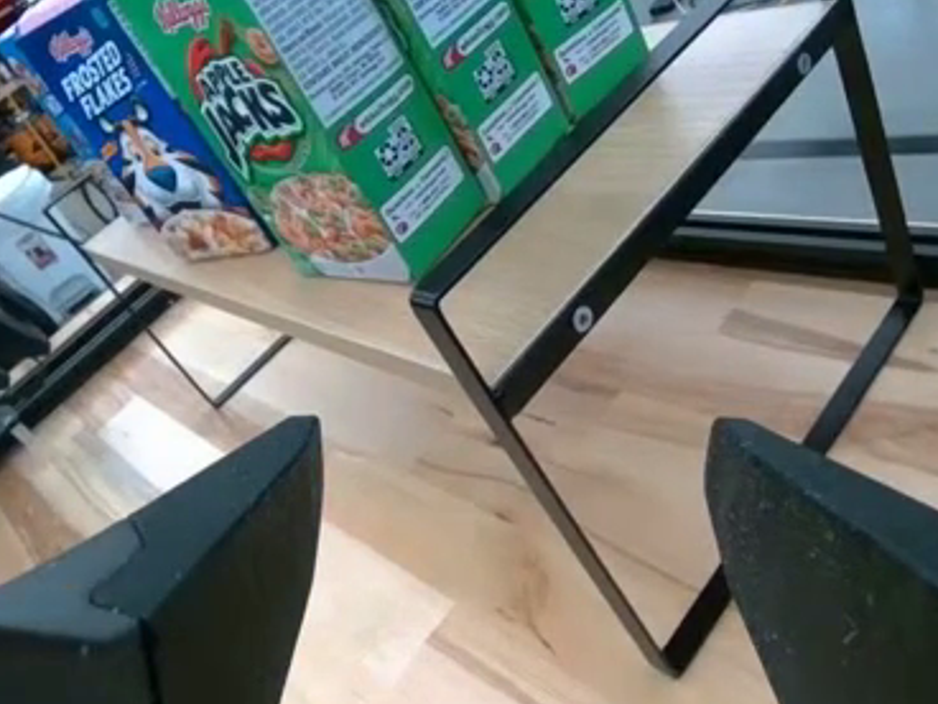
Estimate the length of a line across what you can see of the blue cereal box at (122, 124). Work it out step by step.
True span ≈ 12.5 cm
Endpoints: (40, 1), (209, 256)
Span in the image = √((209 - 40)² + (256 - 1)²) = 306 px
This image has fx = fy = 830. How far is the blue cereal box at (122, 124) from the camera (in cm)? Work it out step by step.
Depth = focal length × true span / span in the image = 830 × 12.5 / 306 = 33.9 cm
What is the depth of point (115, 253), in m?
0.476
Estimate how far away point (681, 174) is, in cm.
24.8
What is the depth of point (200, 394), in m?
0.627
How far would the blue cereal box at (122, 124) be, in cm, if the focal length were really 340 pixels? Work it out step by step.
Depth = focal length × true span / span in the image = 340 × 12.5 / 306 = 13.9 cm
